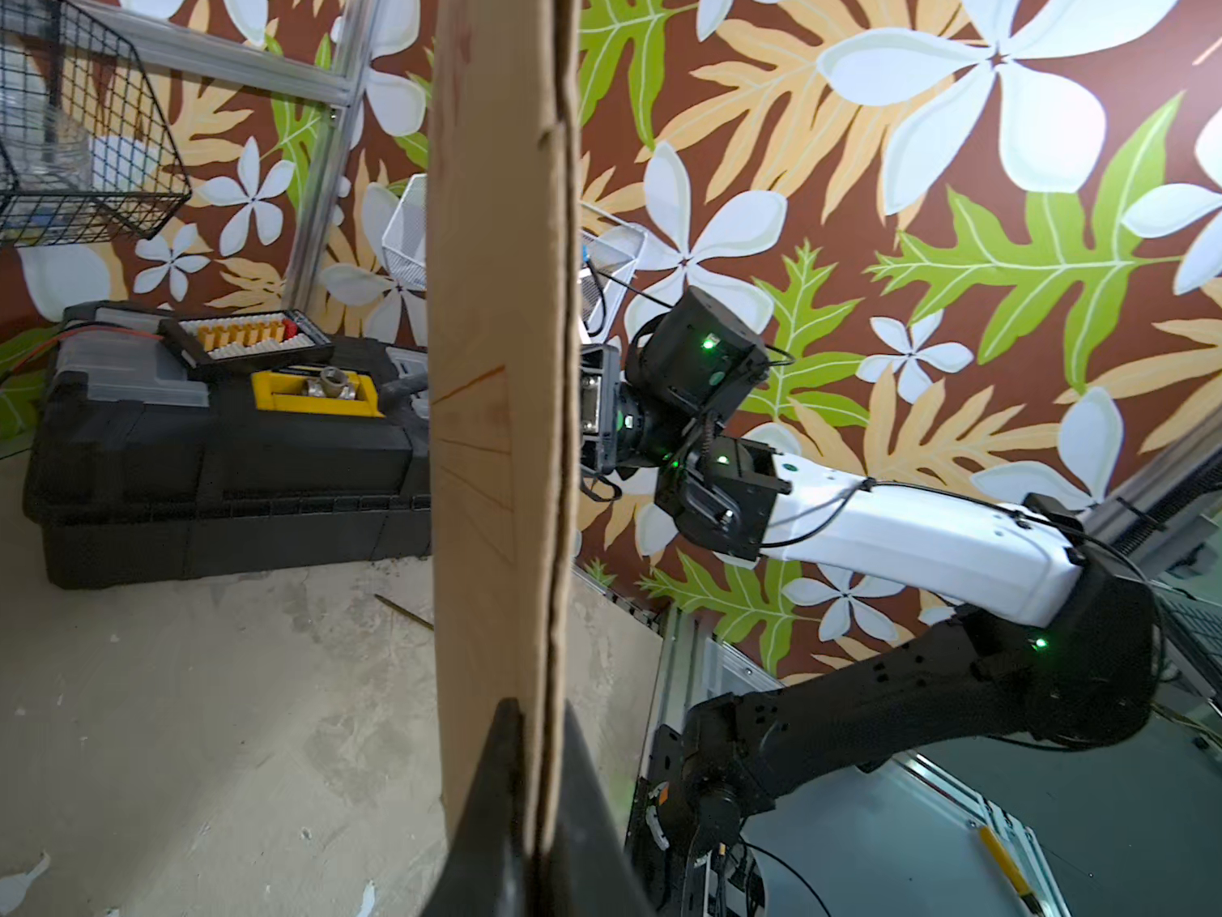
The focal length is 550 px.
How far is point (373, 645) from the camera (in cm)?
56.5
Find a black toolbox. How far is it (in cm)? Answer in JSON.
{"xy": [163, 489], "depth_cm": 44.9}
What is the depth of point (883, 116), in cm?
54.2
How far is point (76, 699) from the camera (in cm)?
42.0
